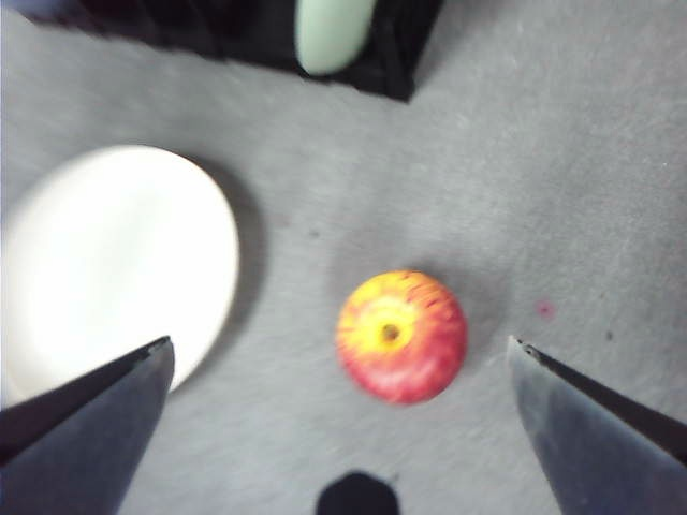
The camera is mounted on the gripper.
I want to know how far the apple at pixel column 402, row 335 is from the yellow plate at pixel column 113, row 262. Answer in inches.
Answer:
9.7in
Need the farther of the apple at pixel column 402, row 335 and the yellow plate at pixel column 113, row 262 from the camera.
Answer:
the yellow plate
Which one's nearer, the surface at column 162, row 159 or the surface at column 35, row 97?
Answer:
the surface at column 162, row 159
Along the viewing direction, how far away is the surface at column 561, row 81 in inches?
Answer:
13.1in
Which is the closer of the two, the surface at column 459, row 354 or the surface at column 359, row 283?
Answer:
the surface at column 459, row 354
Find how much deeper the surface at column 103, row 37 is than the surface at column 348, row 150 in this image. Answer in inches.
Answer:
3.6in
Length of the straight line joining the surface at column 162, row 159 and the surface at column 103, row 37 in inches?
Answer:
6.8in
